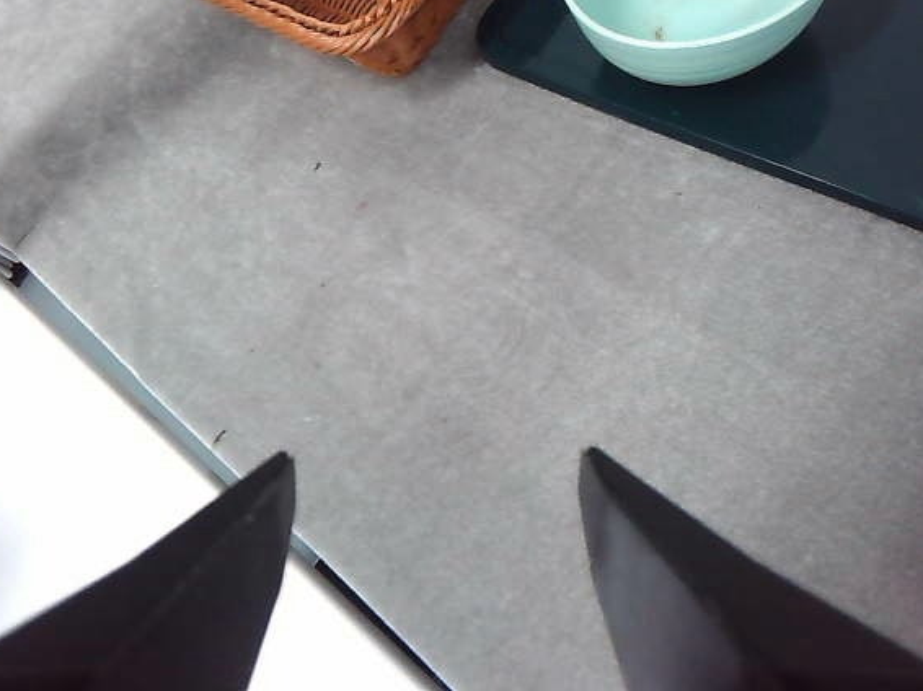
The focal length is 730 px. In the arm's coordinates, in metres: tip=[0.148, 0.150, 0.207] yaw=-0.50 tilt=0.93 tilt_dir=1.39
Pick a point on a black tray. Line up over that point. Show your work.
Black tray: pixel (839, 116)
Going straight down, the gripper lands at: (621, 598)
Offset right in the image: about 0.115 m
Offset up in the image: about 0.190 m
Image right, in the arm's axes = (cos(yaw), sin(yaw)) = (cos(-0.50), sin(-0.50)) = (0.878, -0.479)
Image up, in the arm's axes = (-sin(yaw), cos(yaw)) = (0.479, 0.878)
Move = offset right * image right + offset up * image up = 0.115 * (0.878, -0.479) + 0.190 * (0.479, 0.878) = (0.192, 0.112) m
Target = tip + move = (0.148, 0.150) + (0.192, 0.112) = (0.340, 0.262) m
Distance to move = sqrt(0.192^2 + 0.112^2) = 0.222 m
Lined up before moving (within 0.02 m)? 0.222 >= 0.02, so no
